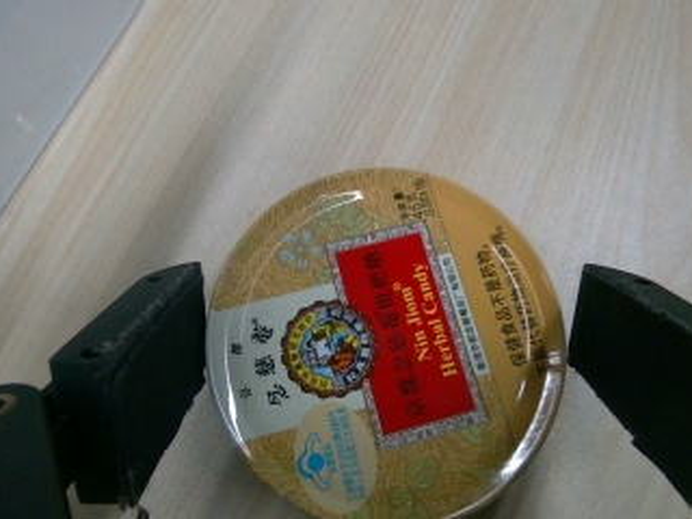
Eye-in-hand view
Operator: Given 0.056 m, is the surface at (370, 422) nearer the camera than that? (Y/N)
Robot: N
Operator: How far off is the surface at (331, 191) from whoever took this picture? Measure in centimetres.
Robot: around 9.9 cm
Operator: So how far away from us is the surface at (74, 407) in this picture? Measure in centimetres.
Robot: around 6.1 cm
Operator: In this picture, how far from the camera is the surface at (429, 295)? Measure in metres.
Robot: around 0.094 m
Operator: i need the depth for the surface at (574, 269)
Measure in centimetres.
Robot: around 12.1 cm
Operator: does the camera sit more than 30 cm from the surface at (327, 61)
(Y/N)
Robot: N
